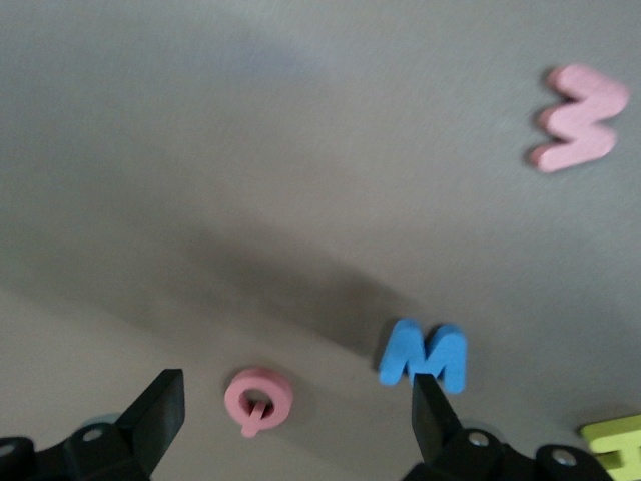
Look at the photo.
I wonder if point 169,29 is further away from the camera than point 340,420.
No.
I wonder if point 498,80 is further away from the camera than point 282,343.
No.
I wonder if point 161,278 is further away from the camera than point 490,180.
Yes.
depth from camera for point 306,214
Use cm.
16.2
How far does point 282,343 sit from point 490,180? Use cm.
11.5
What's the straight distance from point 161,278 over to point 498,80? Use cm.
16.1
